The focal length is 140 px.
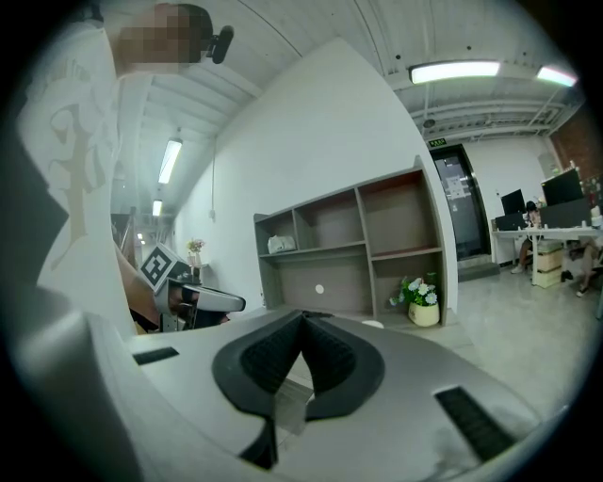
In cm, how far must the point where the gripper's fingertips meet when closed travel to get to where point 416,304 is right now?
55.2

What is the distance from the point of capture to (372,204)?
0.592 meters

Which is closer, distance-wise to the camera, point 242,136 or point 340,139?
point 340,139

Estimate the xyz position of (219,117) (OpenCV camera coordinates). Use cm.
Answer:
(-107.8, -156.0, 131.2)

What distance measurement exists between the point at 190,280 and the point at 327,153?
82.1 centimetres

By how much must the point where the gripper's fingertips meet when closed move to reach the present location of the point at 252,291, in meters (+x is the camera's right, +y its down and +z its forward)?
(-0.429, 0.395, 1.017)

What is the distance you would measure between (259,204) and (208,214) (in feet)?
3.253

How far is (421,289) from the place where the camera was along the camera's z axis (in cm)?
37.4

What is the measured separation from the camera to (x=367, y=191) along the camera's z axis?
557mm

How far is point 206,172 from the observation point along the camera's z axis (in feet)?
5.722

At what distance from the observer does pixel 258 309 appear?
0.832m

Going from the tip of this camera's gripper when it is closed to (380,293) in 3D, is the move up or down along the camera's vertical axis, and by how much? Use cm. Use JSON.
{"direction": "down", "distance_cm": 19.8}

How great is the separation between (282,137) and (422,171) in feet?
3.065

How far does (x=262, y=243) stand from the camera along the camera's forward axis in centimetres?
86.1

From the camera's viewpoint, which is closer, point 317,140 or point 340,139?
point 340,139

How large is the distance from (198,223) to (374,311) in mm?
2429

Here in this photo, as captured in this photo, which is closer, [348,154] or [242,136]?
[348,154]

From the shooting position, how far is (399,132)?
1.628 feet

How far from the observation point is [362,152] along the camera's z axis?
60.9 cm

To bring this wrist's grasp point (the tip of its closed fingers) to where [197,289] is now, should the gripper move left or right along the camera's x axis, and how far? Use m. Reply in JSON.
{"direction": "left", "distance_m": 0.168}

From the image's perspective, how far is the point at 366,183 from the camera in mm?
485

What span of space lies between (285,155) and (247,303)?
126.2 centimetres

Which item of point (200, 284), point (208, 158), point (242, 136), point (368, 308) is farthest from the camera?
point (208, 158)

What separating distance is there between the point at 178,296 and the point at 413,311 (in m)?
0.699

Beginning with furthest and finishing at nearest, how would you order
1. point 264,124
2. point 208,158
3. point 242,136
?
point 208,158 → point 242,136 → point 264,124

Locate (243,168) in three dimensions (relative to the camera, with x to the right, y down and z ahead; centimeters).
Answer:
(-55.5, -65.9, 117.7)

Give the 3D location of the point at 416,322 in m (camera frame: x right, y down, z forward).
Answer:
(0.424, 0.313, 0.397)
